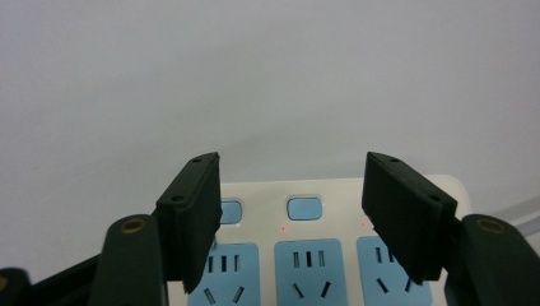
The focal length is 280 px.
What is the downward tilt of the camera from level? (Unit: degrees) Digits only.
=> 73
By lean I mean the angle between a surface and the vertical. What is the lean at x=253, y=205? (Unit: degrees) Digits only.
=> 88
